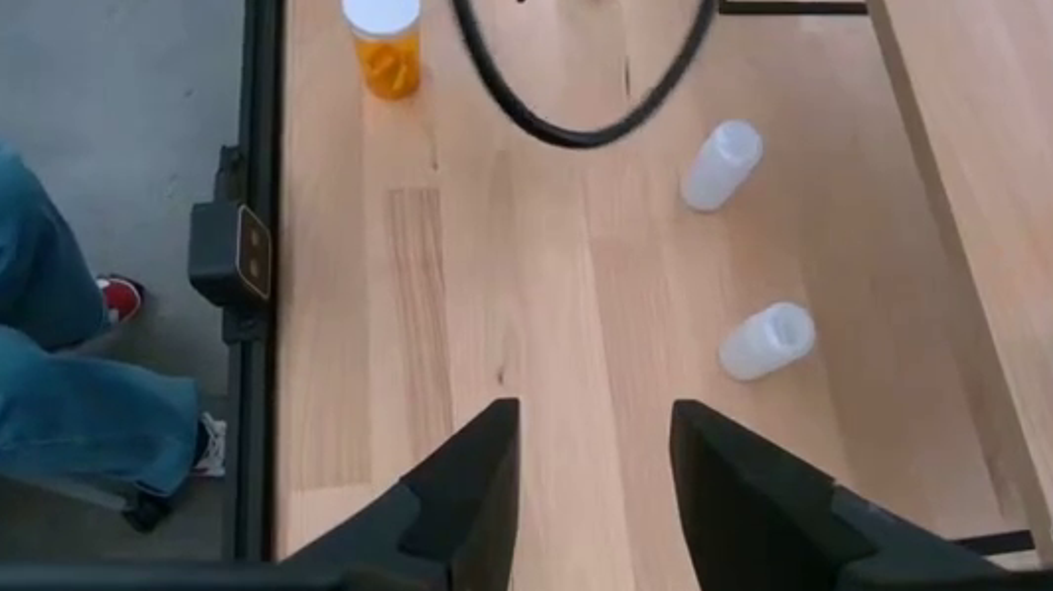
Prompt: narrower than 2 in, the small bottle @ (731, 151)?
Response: Yep

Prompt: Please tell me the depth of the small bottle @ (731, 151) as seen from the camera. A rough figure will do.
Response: 38 cm

